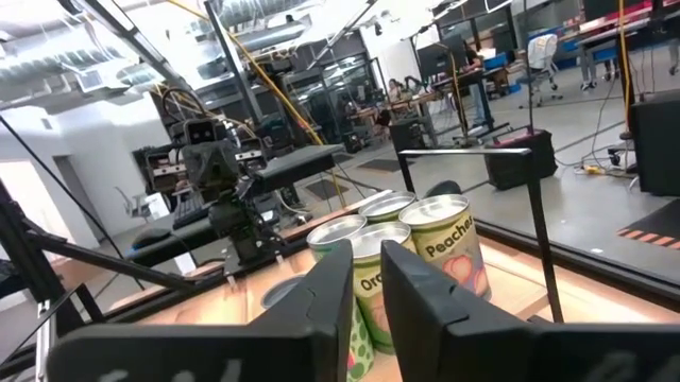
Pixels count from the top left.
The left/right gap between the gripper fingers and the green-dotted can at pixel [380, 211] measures 0.037 m right.
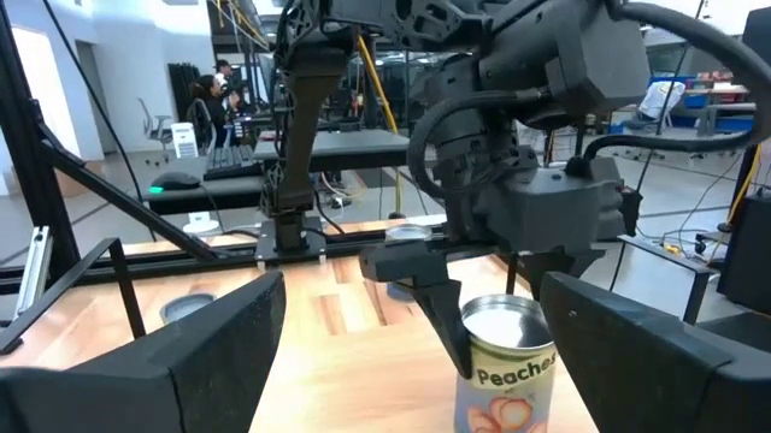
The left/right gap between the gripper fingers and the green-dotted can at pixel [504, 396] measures 0.067 m right.
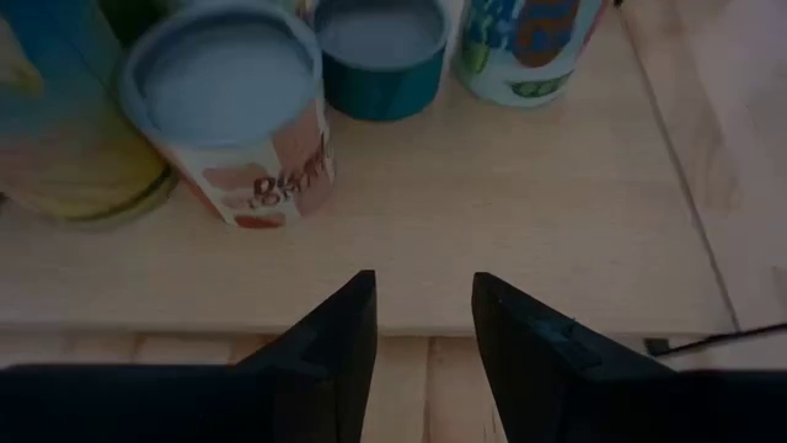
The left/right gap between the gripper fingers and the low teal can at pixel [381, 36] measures 0.017 m left.
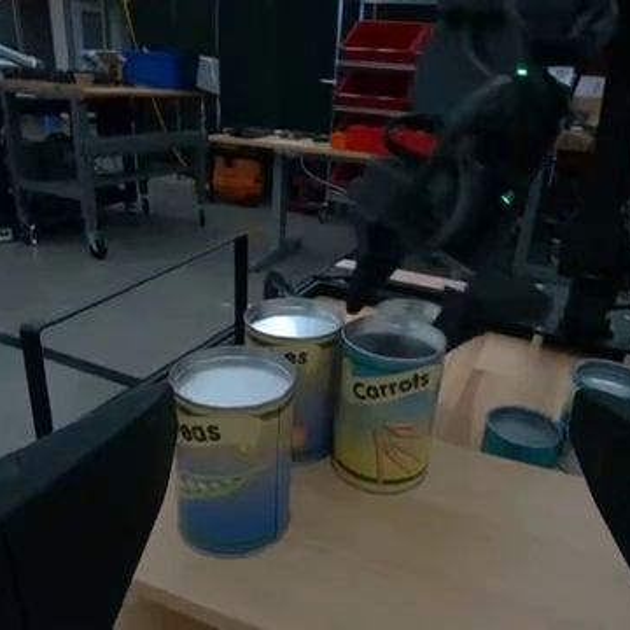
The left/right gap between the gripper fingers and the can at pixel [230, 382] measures 0.067 m left.
